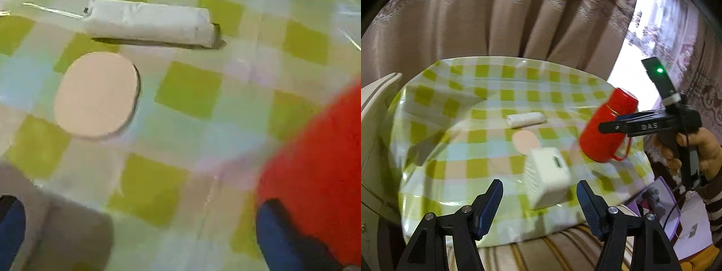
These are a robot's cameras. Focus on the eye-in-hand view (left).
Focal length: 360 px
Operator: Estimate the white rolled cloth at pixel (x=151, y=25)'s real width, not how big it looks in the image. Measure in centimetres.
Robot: 4.4 cm
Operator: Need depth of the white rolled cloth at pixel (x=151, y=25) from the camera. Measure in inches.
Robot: It's about 14.2 in away.
